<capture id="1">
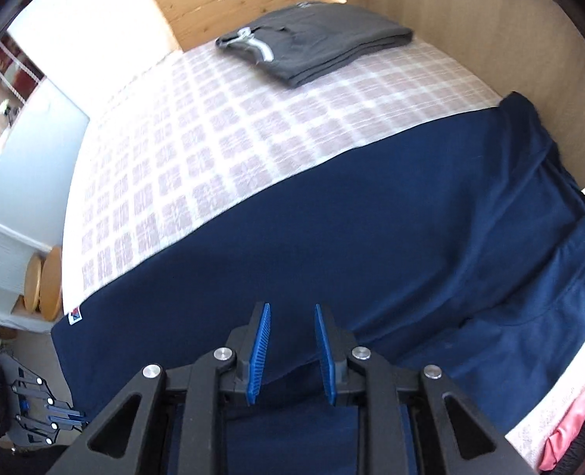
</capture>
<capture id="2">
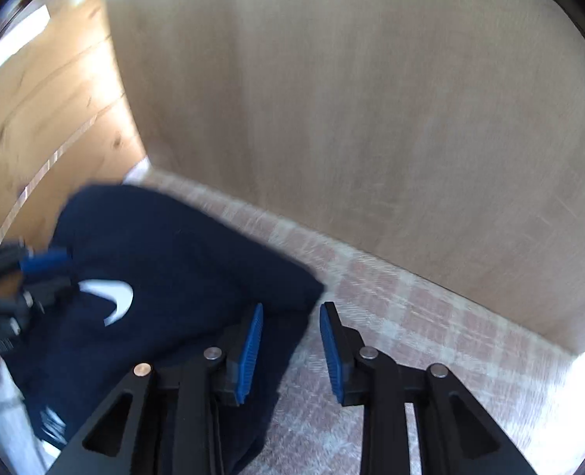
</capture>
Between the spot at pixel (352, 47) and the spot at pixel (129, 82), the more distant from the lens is the spot at pixel (129, 82).
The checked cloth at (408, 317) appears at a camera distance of 19.4 centimeters.
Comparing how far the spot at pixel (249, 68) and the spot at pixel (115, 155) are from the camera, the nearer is the spot at pixel (249, 68).
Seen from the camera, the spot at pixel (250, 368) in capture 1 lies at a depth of 7.4 centimeters.
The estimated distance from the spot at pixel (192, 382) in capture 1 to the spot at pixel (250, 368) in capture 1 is 2.2 centimeters.
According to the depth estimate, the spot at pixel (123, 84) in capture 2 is 18.3 centimeters from the camera.
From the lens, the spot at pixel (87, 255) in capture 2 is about 16.3 centimeters away.
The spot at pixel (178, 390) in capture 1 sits 6.1 centimeters from the camera.
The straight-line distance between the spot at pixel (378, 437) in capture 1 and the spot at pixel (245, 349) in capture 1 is 5.7 centimeters.
